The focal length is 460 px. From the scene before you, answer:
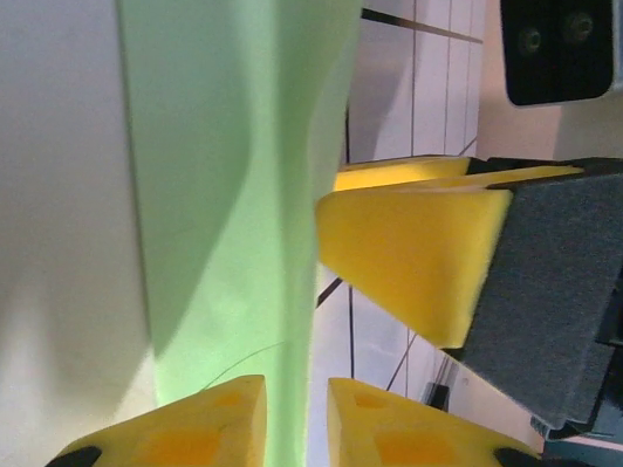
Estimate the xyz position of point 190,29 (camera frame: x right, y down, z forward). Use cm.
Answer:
(-2.5, -4.2, 9.4)

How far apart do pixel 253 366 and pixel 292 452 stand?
4.7 cm

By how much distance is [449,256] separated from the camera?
9.1cm

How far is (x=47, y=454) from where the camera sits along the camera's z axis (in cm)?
7.4

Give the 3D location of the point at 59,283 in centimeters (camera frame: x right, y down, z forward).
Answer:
(-4.1, 0.8, 7.3)

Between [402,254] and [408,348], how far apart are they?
23.7cm

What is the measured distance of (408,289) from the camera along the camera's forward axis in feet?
0.312

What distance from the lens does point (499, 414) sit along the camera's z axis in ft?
2.257

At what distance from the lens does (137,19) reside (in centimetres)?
8.2

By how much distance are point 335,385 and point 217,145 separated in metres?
0.059

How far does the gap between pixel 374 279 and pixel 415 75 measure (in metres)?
0.193

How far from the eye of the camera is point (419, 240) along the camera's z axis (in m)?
0.094

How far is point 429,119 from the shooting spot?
0.300 metres

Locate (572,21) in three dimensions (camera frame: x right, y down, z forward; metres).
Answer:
(0.077, -0.062, 0.139)

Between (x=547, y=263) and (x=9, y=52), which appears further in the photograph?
(x=547, y=263)

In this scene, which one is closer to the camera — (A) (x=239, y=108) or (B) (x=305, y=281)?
(A) (x=239, y=108)

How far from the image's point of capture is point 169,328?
98 millimetres

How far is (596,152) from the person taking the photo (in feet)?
0.477

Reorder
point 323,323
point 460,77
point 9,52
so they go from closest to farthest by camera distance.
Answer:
1. point 9,52
2. point 323,323
3. point 460,77

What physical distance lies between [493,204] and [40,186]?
78 mm

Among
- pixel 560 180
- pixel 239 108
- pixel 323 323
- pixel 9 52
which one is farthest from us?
pixel 323 323

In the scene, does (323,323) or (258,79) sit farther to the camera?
(323,323)

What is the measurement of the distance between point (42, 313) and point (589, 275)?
10.2 centimetres
